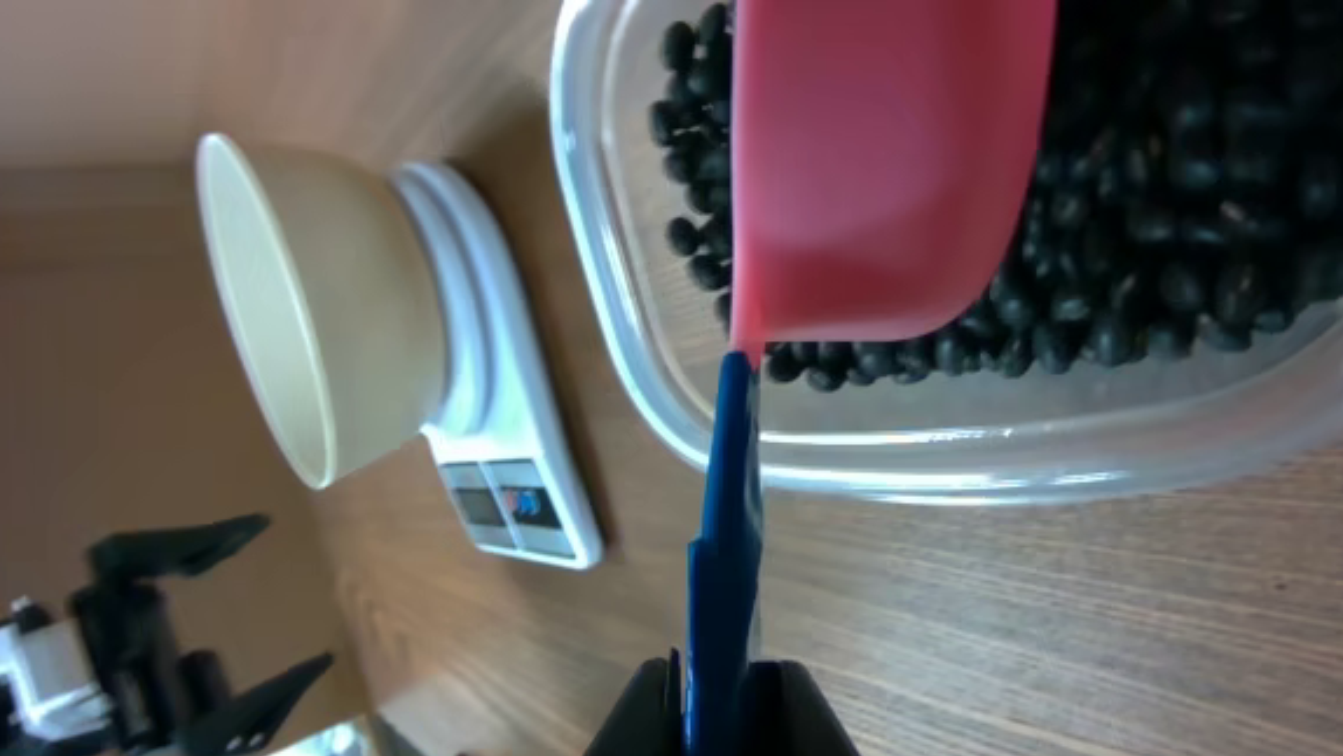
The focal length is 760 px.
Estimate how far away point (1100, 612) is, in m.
0.192
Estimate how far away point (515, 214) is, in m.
0.358
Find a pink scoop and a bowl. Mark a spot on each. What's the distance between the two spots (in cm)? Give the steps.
Pink scoop: pixel (827, 202), depth ≈ 10.5 cm
Bowl: pixel (312, 244), depth ≈ 29.9 cm
Gap across the image ≈ 18.3 cm
Depth gap = 29.9 − 10.5 = 19.4 cm
Total distance = √(gap across the image² + depth gap²) = √(18.3² + 19.4²) = 26.7 cm
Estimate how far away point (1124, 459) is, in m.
0.103
